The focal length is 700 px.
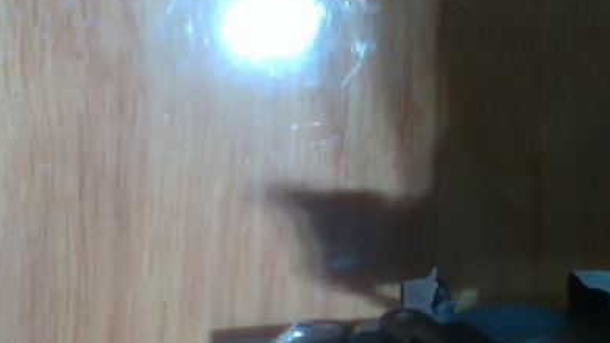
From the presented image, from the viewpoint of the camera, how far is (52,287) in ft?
0.824

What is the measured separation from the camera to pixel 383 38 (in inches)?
8.86

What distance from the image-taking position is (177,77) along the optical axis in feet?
0.761

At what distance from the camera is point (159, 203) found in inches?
9.53

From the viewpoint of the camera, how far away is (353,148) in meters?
0.234

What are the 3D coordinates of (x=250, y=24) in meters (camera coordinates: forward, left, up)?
(0.227, 0.017, 0.047)

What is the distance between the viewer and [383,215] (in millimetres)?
239

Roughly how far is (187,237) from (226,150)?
0.033 meters

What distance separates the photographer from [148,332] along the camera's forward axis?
0.830 feet

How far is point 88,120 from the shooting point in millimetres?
237

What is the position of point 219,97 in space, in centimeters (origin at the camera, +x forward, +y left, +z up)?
(23.3, 2.8, 2.4)

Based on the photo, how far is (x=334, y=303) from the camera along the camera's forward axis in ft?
0.810

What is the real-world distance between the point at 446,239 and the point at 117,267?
11.1 centimetres

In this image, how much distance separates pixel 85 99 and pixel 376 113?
0.093 m

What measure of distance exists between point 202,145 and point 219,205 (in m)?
0.021

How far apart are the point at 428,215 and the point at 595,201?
5.8 cm

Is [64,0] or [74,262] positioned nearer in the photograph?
[64,0]

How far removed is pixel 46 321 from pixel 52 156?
0.189 feet

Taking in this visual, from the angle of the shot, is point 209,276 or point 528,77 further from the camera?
point 209,276

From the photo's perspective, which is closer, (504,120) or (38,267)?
(504,120)

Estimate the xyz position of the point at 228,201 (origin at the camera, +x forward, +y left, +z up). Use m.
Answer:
(0.241, 0.025, -0.010)
